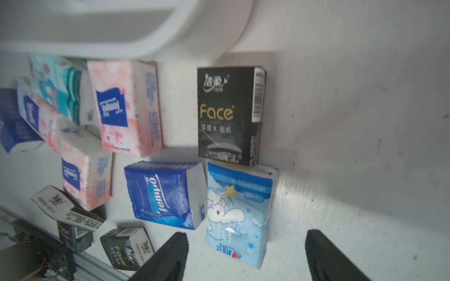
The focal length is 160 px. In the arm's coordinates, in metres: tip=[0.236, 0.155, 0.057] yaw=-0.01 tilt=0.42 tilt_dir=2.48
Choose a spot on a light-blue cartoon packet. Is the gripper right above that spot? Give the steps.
Light-blue cartoon packet: pixel (240, 213)
Going straight down, the gripper lands at: (251, 211)
Gap right in the image ≈ -0.009 m
Gap up in the image ≈ -0.004 m
Image right, in the arm's axes = (cos(yaw), sin(yaw)) = (cos(-0.01), sin(-0.01)) = (1.000, -0.010)
Image up, in the arm's axes = (-sin(yaw), cos(yaw)) = (0.010, 1.000)
Move = gap right × image right + gap up × image up = -0.009 × (1.000, -0.010) + (-0.004) × (0.010, 1.000) = (-0.009, -0.004) m
New position = tip + move = (0.236, 0.155) + (-0.009, -0.004) = (0.227, 0.151) m
Distance to move = √((-0.009)² + (-0.004)²) = 0.010 m
Lined up (within 0.02 m)? 0.010 < 0.02, so yes
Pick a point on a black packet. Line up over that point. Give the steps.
Black packet: pixel (229, 113)
Going straight down, the gripper lands at: (251, 211)
Gap right in the image ≈ -0.018 m
Gap up in the image ≈ 0.066 m
Image right, in the arm's axes = (cos(yaw), sin(yaw)) = (cos(-0.01), sin(-0.01)) = (1.000, -0.010)
Image up, in the arm's axes = (-sin(yaw), cos(yaw)) = (0.010, 1.000)
Move = gap right × image right + gap up × image up = -0.018 × (1.000, -0.010) + 0.066 × (0.010, 1.000) = (-0.017, 0.066) m
New position = tip + move = (0.236, 0.155) + (-0.017, 0.066) = (0.219, 0.221) m
Distance to move = √((-0.017)² + 0.066²) = 0.068 m
Lined up before moving (within 0.02 m)? 0.068 ≥ 0.02, so no
